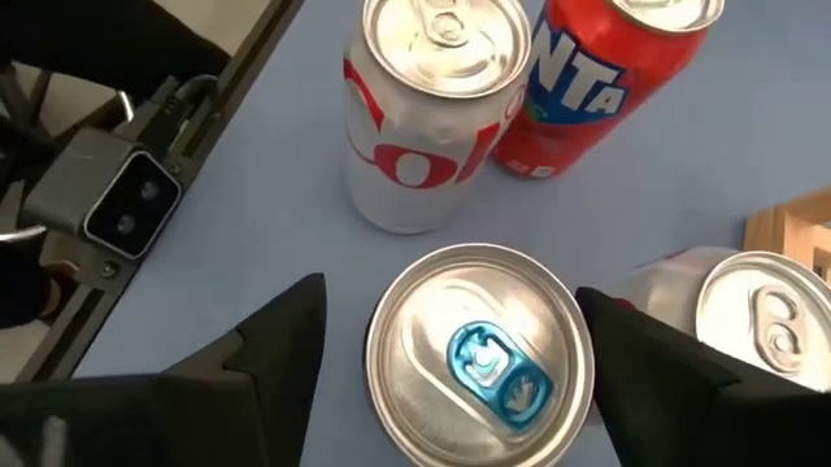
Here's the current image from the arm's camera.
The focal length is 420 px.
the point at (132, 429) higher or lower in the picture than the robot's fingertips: lower
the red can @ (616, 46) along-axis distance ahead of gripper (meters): 0.072
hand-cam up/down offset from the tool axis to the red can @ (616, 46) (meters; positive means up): 0.067
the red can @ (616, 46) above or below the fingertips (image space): above
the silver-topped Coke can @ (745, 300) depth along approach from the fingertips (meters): 0.011
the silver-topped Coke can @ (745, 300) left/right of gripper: right
